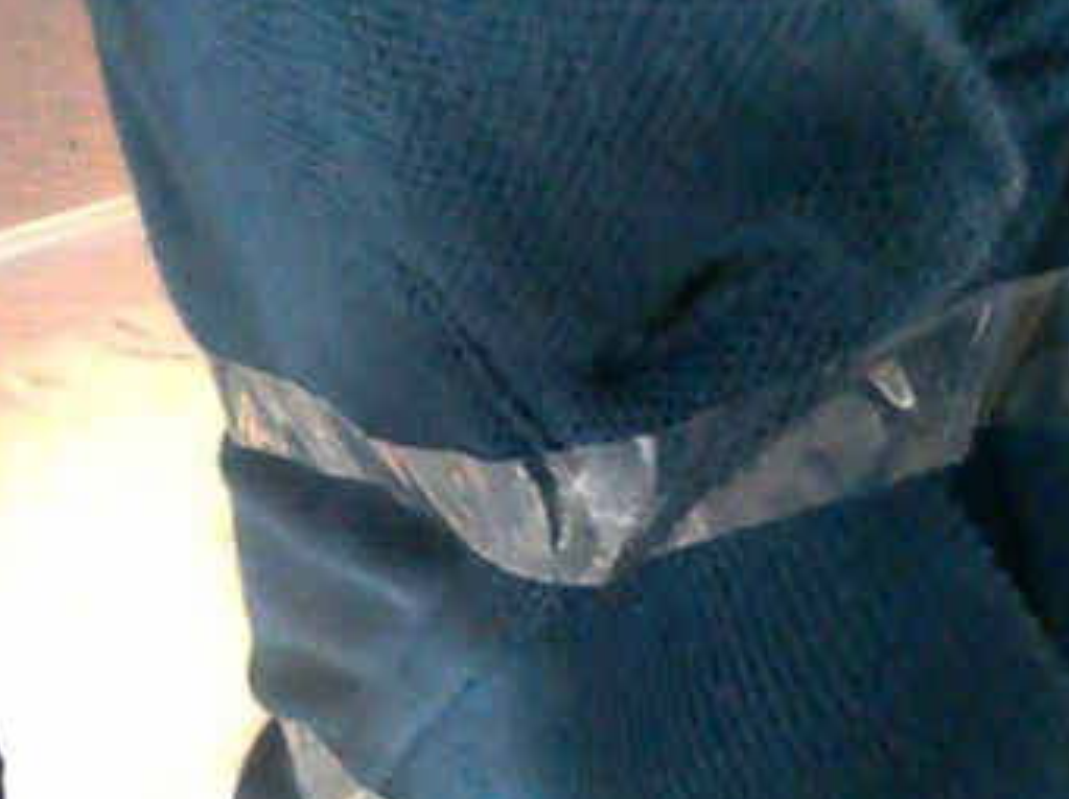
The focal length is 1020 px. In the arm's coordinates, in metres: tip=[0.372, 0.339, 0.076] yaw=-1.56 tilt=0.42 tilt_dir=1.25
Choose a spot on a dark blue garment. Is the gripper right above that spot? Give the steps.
Dark blue garment: at (612, 98)
Spot straight below the gripper: (492, 733)
Gap right in the image ≈ 0.011 m
Gap up in the image ≈ 0.058 m
Image right, in the arm's axes = (cos(yaw), sin(yaw)) = (cos(-1.56), sin(-1.56)) = (0.011, -1.000)
Image up, in the arm's axes = (-sin(yaw), cos(yaw)) = (1.000, 0.011)
Move = gap right × image right + gap up × image up = 0.011 × (0.011, -1.000) + 0.058 × (1.000, 0.011) = (0.058, -0.010) m
New position = tip + move = (0.372, 0.339) + (0.058, -0.010) = (0.430, 0.329) m
Length of the move = √(0.058² + (-0.010)²) = 0.059 m
Lined up (within 0.02 m)? 0.059 ≥ 0.02, so no
